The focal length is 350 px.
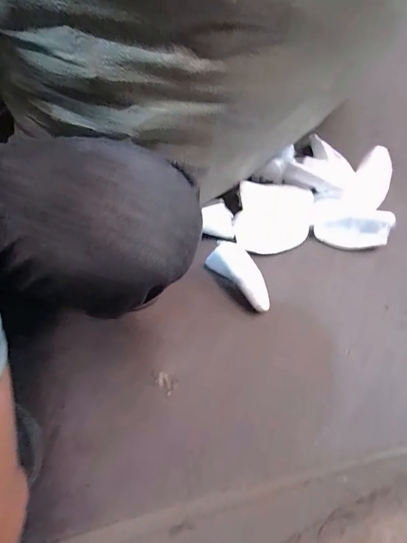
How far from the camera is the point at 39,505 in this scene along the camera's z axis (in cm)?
52.2

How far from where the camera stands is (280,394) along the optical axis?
0.618 m

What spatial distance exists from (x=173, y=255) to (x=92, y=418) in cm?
44.6

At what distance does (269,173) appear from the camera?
0.787 metres

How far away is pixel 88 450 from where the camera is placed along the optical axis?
0.570 meters

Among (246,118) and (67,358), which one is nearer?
(246,118)

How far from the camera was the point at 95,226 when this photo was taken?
0.806 ft

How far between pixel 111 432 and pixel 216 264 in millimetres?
343

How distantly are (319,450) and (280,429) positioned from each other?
68 mm

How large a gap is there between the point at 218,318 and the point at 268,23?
465 mm

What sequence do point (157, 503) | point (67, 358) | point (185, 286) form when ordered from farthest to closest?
1. point (185, 286)
2. point (67, 358)
3. point (157, 503)

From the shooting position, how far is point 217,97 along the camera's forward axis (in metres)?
0.492

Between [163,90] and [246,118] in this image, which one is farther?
[246,118]

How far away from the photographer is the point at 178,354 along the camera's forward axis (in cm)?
64.5

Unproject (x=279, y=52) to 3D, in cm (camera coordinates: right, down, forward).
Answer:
(10.1, -29.1, 47.2)

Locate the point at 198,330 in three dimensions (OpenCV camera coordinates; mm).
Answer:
(-10, 111, 664)

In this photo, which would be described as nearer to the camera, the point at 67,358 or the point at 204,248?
the point at 67,358

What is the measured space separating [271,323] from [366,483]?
0.954ft

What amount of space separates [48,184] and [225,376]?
1.560 feet

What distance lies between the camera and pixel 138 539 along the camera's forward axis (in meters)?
0.515

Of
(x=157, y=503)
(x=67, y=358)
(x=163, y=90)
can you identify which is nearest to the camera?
(x=163, y=90)

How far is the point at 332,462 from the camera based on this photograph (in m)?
0.563

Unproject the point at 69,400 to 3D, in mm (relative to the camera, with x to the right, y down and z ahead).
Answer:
(-226, 217, 599)
